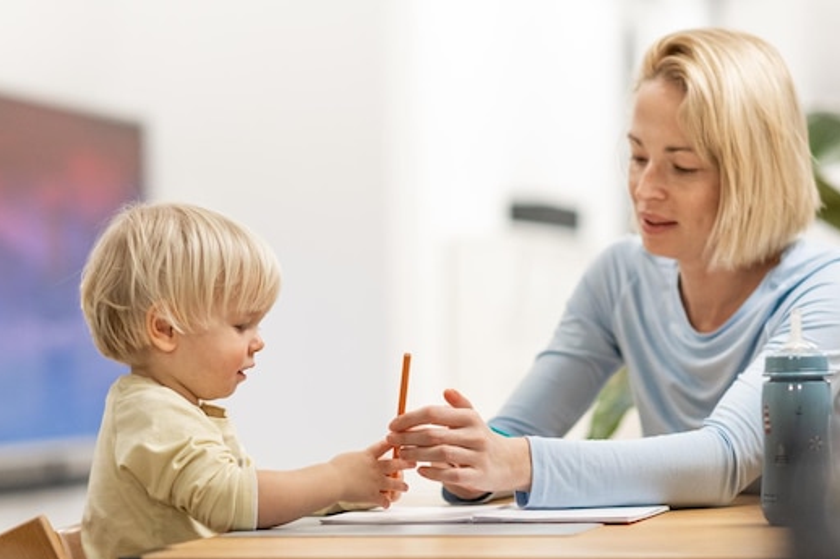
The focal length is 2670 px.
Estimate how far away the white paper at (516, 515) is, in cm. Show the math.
Endpoints: (334, 515), (656, 515)
Actual size ≈ 30.2 cm
Apparent size = 656 − 334 = 322 px
Distance = focal length × actual size ÷ apparent size = 2670 × 30.2 ÷ 322 = 250.4 cm
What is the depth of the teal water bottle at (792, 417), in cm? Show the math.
Endpoints: (790, 317), (787, 522)
Actual size ≈ 17.7 cm
Apparent size = √((790 − 787)² + (522 − 317)²) = 205 px
Distance = focal length × actual size ÷ apparent size = 2670 × 17.7 ÷ 205 = 230.5 cm
